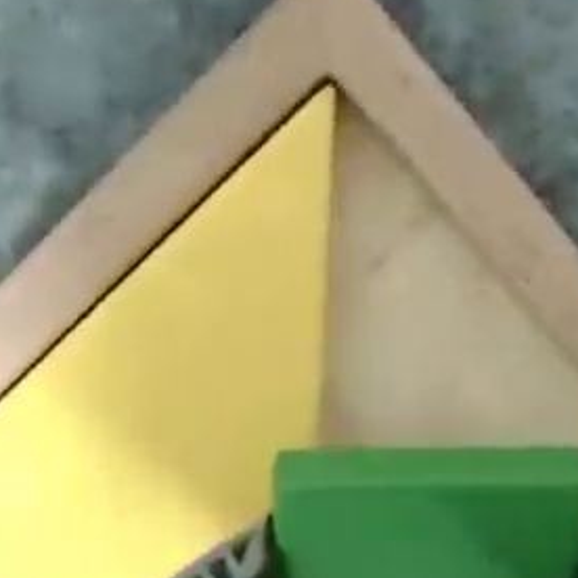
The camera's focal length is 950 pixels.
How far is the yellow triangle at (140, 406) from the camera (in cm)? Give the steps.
Actual size: about 3.2 cm
Opposite edges: (69, 332), (250, 519)
Size in the image = sqrt((250 - 69)^2 + (519 - 332)^2) = 260 px
Depth = focal length * actual size / size in the image = 950 * 3.2 / 260 = 11.7 cm
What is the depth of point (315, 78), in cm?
10.7
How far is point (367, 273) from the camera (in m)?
0.119
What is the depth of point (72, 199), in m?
0.119
